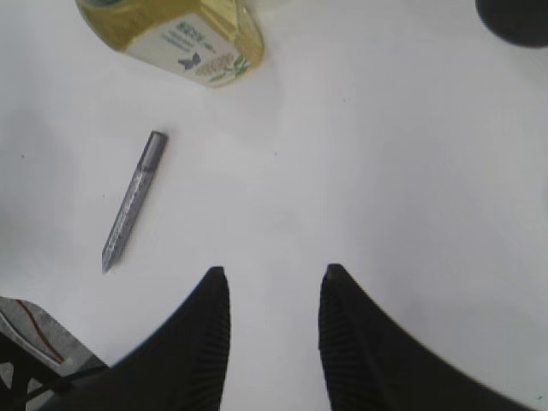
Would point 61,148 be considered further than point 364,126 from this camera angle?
Yes

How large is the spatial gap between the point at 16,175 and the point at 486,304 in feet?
1.334

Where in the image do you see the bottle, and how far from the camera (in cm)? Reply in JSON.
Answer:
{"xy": [184, 35], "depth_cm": 22.4}

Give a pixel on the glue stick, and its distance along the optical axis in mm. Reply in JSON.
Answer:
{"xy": [133, 201], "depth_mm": 346}

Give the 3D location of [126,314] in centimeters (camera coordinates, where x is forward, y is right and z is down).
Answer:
(36.6, -12.9, 10.8)

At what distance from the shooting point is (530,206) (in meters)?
0.277

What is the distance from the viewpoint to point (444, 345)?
0.295 m

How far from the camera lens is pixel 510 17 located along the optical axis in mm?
258

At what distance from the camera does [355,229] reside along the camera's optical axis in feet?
1.012

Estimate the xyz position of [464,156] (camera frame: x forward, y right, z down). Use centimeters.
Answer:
(28.6, 12.8, -2.3)

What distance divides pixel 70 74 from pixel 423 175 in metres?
0.306

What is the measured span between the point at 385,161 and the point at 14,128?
33.4 centimetres

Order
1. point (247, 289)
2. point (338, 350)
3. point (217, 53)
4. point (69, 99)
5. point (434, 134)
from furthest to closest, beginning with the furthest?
point (69, 99)
point (247, 289)
point (434, 134)
point (217, 53)
point (338, 350)

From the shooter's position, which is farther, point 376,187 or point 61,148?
point 61,148

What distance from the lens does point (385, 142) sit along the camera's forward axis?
0.985 feet

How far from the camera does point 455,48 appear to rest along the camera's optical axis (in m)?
0.286

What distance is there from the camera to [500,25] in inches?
10.64

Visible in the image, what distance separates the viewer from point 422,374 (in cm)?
6.8

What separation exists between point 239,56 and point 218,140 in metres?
0.075
